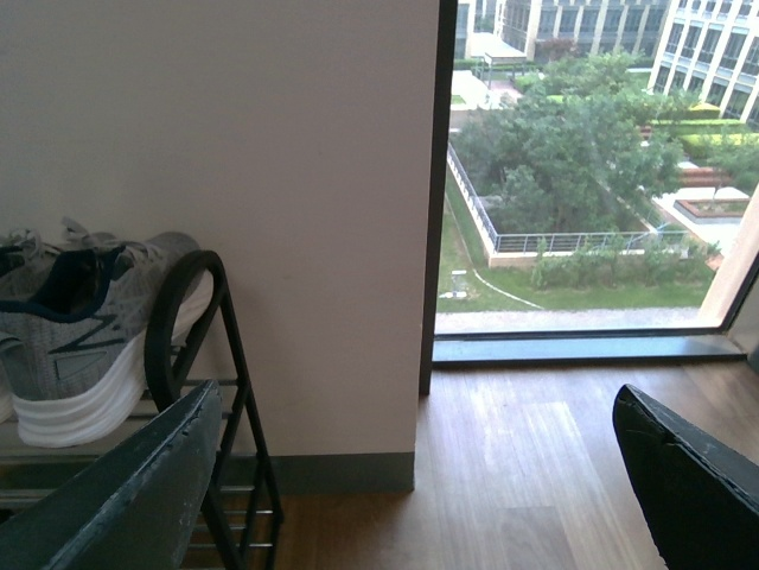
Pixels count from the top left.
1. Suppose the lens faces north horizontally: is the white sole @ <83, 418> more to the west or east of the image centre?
West
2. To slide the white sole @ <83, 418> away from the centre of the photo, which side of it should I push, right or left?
Right
